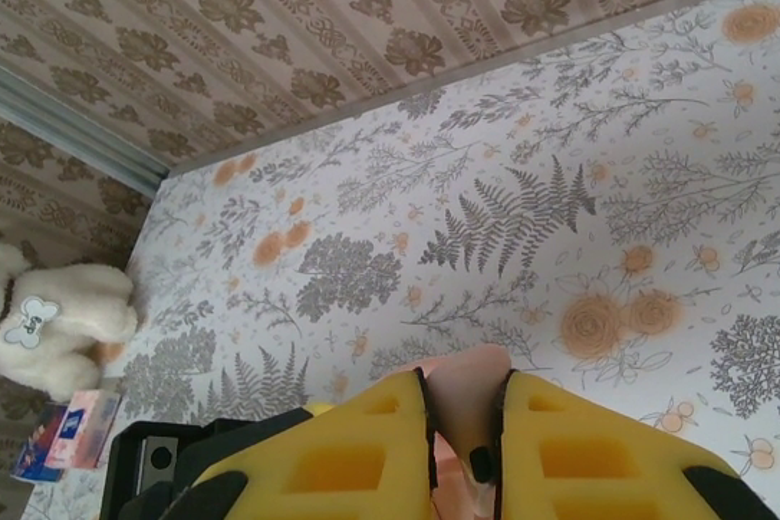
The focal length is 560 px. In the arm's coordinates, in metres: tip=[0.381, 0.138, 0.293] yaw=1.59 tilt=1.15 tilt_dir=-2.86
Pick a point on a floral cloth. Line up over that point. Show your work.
Floral cloth: at (658, 207)
Where the gripper would land: (463, 405)
Gap right in the picture ≈ 0.007 m
Gap up in the picture ≈ 0.200 m
Picture right, in the arm's axes = (cos(yaw), sin(yaw)) = (cos(1.59), sin(1.59)) = (-0.019, 1.000)
Picture up, in the arm's axes = (-sin(yaw), cos(yaw)) = (-1.000, -0.019)
Move = gap right × picture right + gap up × picture up = 0.007 × (-0.019, 1.000) + 0.200 × (-1.000, -0.019) = (-0.200, 0.003) m
Target = tip + move = (0.381, 0.138) + (-0.200, 0.003) = (0.181, 0.141) m
Length of the move = √((-0.200)² + 0.003²) = 0.200 m
Lined up already (within 0.02 m)? 0.200 ≥ 0.02, so no
